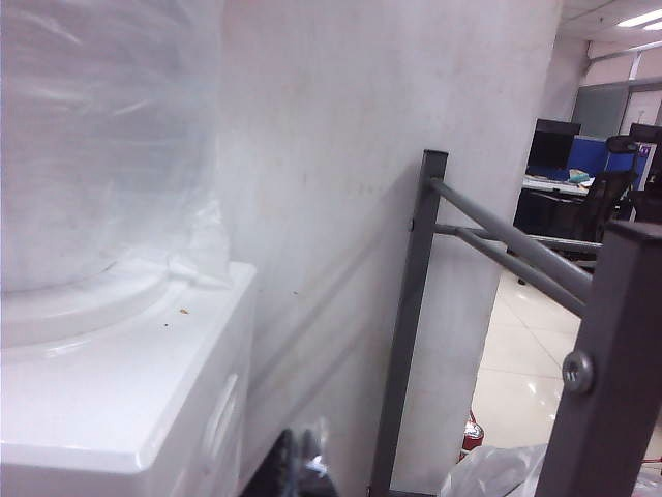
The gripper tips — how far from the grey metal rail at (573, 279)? 12.3 cm
